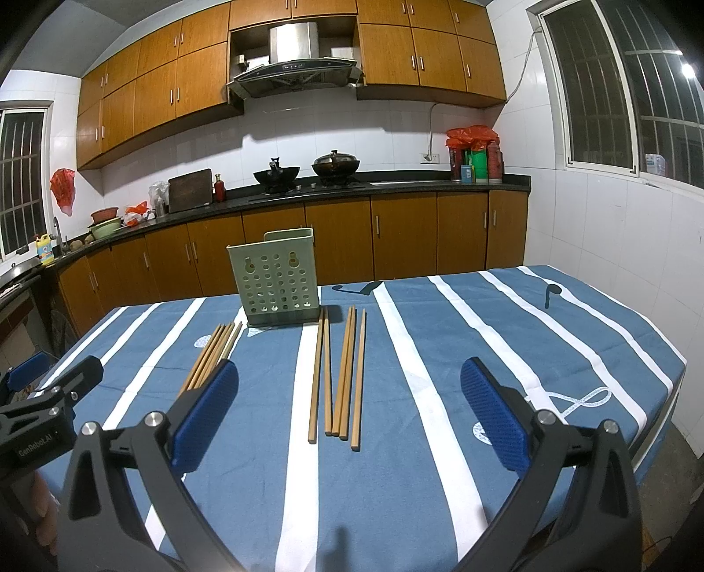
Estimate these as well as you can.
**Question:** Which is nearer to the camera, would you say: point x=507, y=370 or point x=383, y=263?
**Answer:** point x=507, y=370

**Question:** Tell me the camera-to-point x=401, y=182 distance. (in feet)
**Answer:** around 6.0 feet

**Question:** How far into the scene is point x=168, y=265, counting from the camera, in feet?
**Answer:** around 5.0 feet

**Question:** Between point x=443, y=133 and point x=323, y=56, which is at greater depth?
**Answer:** point x=443, y=133

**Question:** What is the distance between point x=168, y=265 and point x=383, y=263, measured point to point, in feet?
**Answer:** around 4.7 feet

